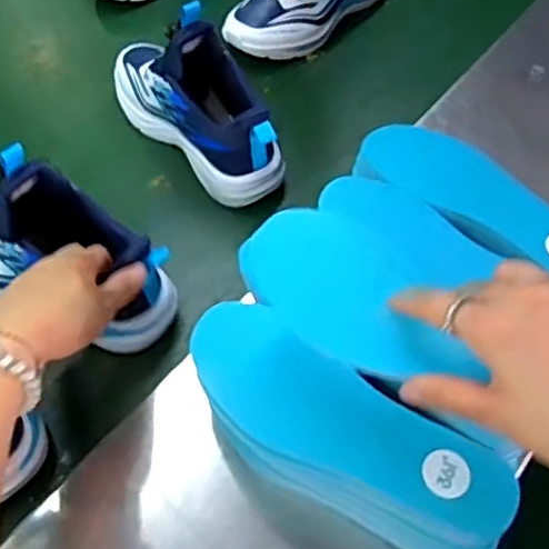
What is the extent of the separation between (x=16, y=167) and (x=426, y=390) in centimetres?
32.3

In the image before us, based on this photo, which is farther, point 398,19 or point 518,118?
point 398,19

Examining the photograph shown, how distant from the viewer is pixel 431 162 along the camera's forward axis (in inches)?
23.69

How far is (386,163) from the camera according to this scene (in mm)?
605

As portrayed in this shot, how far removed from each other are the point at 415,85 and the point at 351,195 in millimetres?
327

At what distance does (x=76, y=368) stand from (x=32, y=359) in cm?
18.1

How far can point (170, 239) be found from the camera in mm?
668

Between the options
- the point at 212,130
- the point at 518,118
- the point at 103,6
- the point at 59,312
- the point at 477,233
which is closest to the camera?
the point at 59,312

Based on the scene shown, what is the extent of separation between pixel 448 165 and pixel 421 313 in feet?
0.881

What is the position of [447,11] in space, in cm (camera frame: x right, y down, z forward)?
(22.1, -33.5, 89.1)

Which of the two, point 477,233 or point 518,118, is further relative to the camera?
point 518,118

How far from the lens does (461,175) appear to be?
593mm

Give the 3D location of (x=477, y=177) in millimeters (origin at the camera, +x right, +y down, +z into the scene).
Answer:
(168, -81, 592)

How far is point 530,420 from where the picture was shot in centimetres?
32.7

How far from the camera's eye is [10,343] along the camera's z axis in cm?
39.4

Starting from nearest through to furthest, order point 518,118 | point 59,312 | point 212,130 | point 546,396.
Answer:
point 546,396 < point 59,312 < point 212,130 < point 518,118

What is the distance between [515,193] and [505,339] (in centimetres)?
28.3

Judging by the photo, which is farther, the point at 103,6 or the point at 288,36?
the point at 103,6

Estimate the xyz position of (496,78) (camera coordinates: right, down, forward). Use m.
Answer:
(0.228, -0.201, 0.724)

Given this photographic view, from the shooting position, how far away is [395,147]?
61.1 cm

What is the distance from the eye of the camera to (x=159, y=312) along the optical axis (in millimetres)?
564

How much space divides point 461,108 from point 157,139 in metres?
0.306

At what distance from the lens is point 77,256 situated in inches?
19.55
